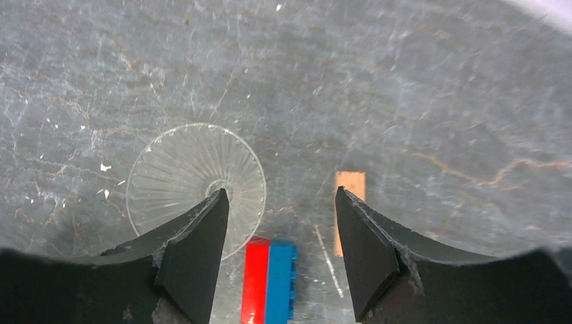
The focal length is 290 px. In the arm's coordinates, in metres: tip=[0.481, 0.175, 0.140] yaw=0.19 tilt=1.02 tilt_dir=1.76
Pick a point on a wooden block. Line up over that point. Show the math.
Wooden block: at (350, 179)
Where the gripper would land: (281, 198)
Offset right in the picture: about 0.060 m
Offset up in the picture: about 0.017 m
Picture right, in the arm's axes = (cos(yaw), sin(yaw)) = (cos(0.19), sin(0.19)) = (0.982, 0.189)
Picture up, in the arm's axes = (-sin(yaw), cos(yaw)) = (-0.189, 0.982)
Move = offset right * picture right + offset up * picture up = 0.060 * (0.982, 0.189) + 0.017 * (-0.189, 0.982) = (0.056, 0.028) m
Goal = tip + move = (0.481, 0.175) + (0.056, 0.028) = (0.537, 0.203) m
Distance to move = sqrt(0.056^2 + 0.028^2) = 0.063 m
Lined up before moving (within 0.02 m)? 0.063 >= 0.02, so no
